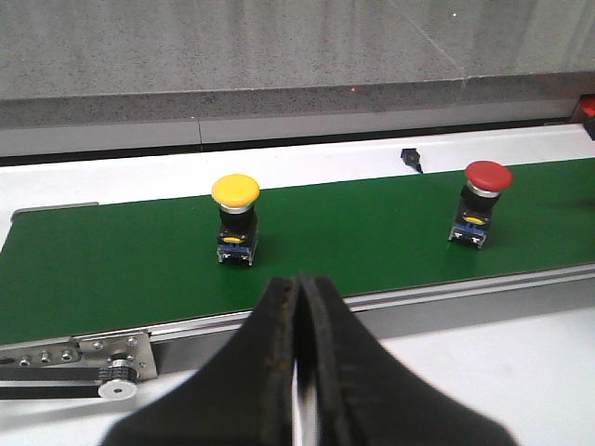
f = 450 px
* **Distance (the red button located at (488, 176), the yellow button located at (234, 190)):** 8in
